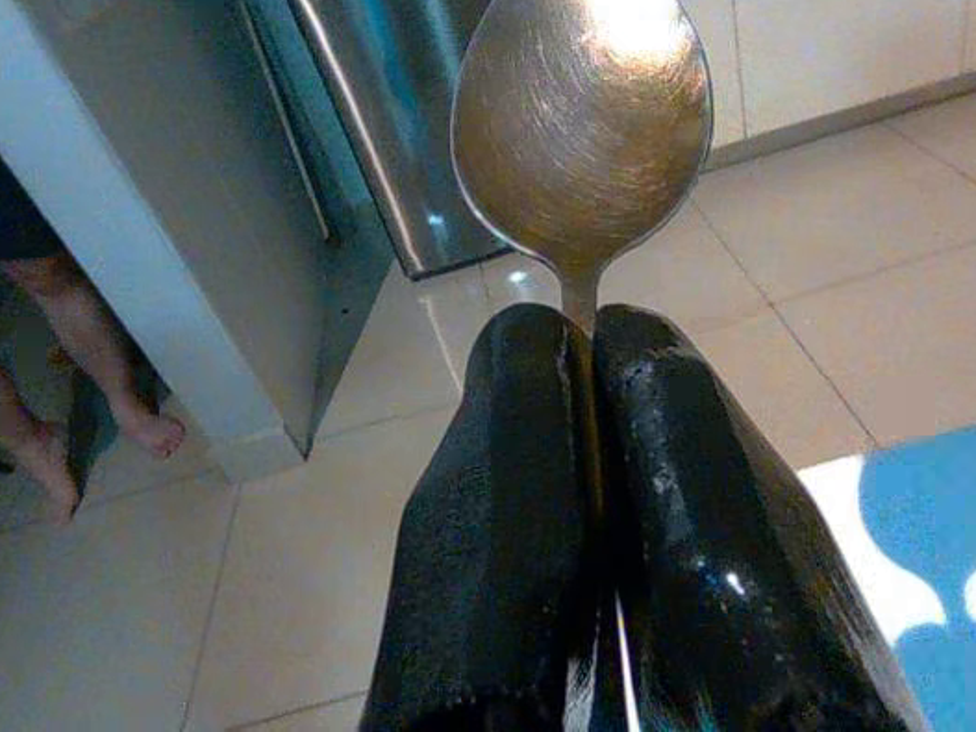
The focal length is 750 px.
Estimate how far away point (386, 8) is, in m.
1.229
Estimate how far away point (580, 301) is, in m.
0.119
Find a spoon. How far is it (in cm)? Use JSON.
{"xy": [580, 102], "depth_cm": 12.2}
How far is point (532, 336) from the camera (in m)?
0.086
